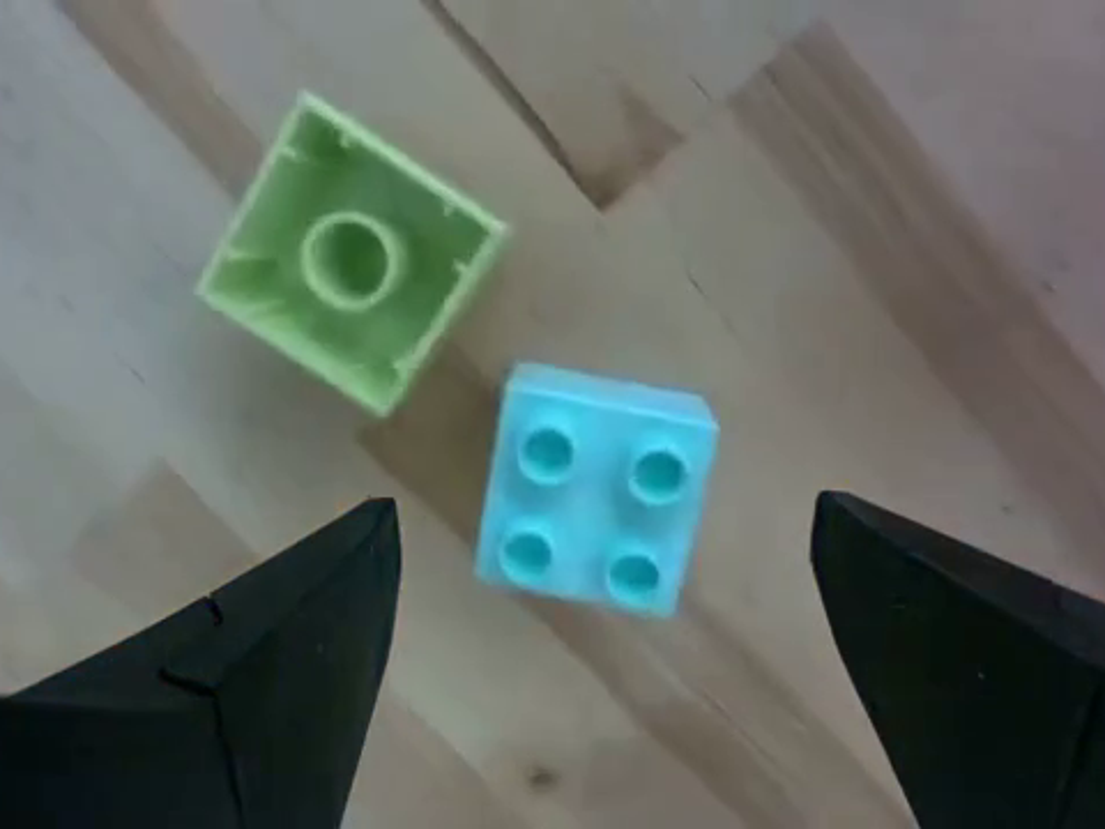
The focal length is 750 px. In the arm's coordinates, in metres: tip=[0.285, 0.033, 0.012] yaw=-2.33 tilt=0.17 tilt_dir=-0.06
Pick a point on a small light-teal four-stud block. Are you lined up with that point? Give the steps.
Small light-teal four-stud block: pixel (608, 440)
Going straight down, the gripper lands at: (623, 529)
Error right in the image ~ -0.003 m
Error up in the image ~ 0.014 m
Image right, in the arm's axes = (cos(yaw), sin(yaw)) = (cos(-2.33), sin(-2.33)) = (-0.688, -0.725)
Image up, in the arm's axes = (-sin(yaw), cos(yaw)) = (0.725, -0.688)
Move = error right * image right + error up * image up = -0.003 * (-0.688, -0.725) + 0.014 * (0.725, -0.688) = (0.012, -0.007) m
New position = tip + move = (0.285, 0.033) + (0.012, -0.007) = (0.297, 0.026) m
Distance to move = sqrt(0.012**2 + (-0.007)**2) = 0.014 m
Lined up (within 0.02 m)? 0.014 < 0.02, so yes
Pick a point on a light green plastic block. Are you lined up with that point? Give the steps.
Light green plastic block: pixel (353, 261)
Going straight down, the gripper lands at: (623, 529)
Error right in the image ~ -0.040 m
Error up in the image ~ 0.039 m
Image right, in the arm's axes = (cos(yaw), sin(yaw)) = (cos(-2.33), sin(-2.33)) = (-0.688, -0.725)
Image up, in the arm's axes = (-sin(yaw), cos(yaw)) = (0.725, -0.688)
Move = error right * image right + error up * image up = -0.040 * (-0.688, -0.725) + 0.039 * (0.725, -0.688) = (0.056, 0.002) m
New position = tip + move = (0.285, 0.033) + (0.056, 0.002) = (0.341, 0.035) m
Distance to move = sqrt(0.056**2 + 0.002**2) = 0.056 m
Lined up (within 0.02 m)? 0.056 >= 0.02, so no
